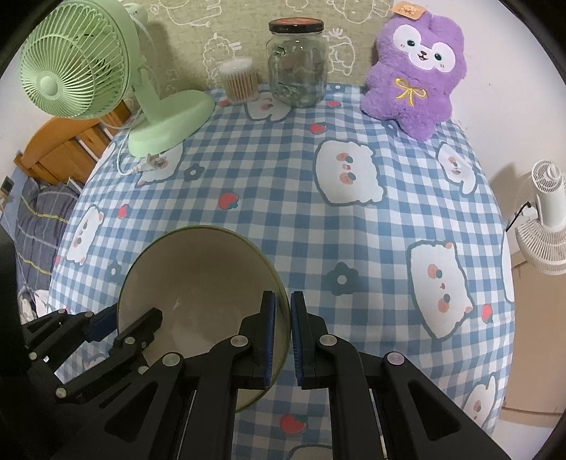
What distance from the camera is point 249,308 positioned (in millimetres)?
140

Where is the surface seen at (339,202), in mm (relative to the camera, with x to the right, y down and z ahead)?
(61, -43, 219)

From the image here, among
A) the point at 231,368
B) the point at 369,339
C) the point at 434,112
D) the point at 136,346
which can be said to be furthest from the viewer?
the point at 434,112

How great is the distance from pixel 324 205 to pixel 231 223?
9.8 cm

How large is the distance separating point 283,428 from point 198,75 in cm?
54.3

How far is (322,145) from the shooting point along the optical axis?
0.826 feet

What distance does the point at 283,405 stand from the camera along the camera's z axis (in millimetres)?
151

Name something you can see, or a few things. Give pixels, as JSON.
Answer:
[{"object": "white fan", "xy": [545, 219]}]

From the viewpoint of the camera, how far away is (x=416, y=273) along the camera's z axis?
0.185m

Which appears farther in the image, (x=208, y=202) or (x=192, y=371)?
(x=208, y=202)

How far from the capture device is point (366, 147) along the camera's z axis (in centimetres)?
24.6

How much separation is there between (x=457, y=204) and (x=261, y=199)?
0.810ft

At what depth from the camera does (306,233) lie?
210mm

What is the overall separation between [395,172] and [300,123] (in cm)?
14.5

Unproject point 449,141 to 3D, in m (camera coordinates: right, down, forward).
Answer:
(0.274, -0.166, 0.248)

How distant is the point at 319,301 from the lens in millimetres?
185

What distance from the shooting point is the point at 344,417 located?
41mm

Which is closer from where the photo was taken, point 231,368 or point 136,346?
point 231,368
